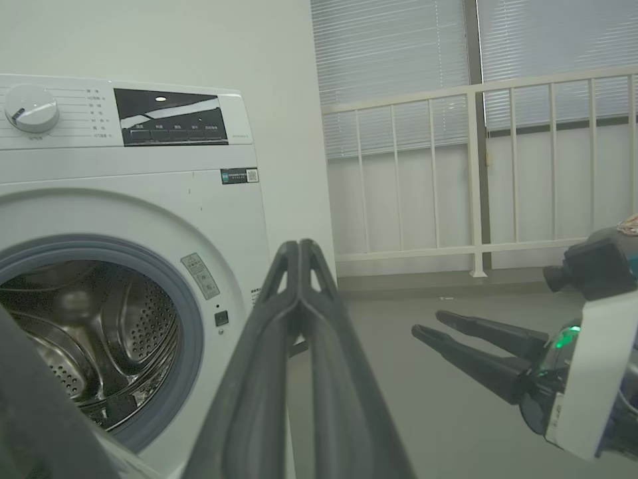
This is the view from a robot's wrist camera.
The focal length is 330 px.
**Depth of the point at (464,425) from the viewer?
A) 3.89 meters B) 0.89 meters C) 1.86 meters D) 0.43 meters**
B

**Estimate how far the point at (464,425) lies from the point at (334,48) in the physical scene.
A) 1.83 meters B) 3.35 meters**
A

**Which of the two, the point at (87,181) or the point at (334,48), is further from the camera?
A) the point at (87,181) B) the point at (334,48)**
B

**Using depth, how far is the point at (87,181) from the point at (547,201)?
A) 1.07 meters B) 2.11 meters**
B

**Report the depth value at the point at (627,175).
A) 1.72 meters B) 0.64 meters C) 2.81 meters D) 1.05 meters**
A

